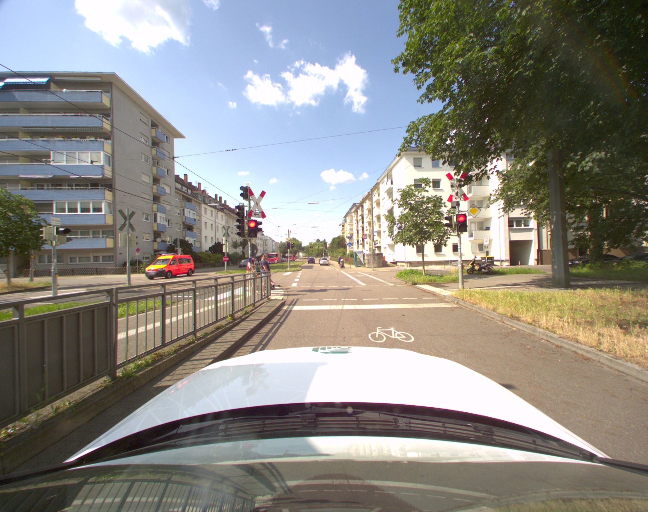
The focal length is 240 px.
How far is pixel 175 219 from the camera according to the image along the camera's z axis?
142ft

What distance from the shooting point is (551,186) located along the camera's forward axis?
8921 millimetres

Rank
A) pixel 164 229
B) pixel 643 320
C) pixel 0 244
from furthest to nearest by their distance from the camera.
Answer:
pixel 164 229, pixel 0 244, pixel 643 320

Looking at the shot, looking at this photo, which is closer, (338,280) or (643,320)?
(643,320)

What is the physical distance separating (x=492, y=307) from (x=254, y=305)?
20.6ft

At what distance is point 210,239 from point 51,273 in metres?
29.4

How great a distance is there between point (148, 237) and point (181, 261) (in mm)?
15608

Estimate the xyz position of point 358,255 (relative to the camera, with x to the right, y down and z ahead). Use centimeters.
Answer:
(408, 13, 3256)

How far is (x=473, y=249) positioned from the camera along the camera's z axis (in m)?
34.5

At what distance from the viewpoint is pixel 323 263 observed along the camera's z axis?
4679cm

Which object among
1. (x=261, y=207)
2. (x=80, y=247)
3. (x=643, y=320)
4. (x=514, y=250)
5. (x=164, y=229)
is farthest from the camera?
(x=164, y=229)

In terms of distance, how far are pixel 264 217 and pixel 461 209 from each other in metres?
29.2

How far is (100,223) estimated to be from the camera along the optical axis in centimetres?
2719

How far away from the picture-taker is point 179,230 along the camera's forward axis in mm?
44548

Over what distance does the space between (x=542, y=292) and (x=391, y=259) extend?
28.9 meters

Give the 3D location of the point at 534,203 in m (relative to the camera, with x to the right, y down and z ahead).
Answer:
(12.79, -3.15, 15.08)

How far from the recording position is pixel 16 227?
602 inches

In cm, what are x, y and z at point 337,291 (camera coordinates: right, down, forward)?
(39, 157, 1034)

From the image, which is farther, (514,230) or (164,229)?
(164,229)

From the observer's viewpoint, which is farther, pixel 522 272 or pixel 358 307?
pixel 522 272

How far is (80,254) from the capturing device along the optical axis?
28402 millimetres

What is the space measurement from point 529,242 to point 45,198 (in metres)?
56.1

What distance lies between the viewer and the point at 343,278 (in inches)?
675
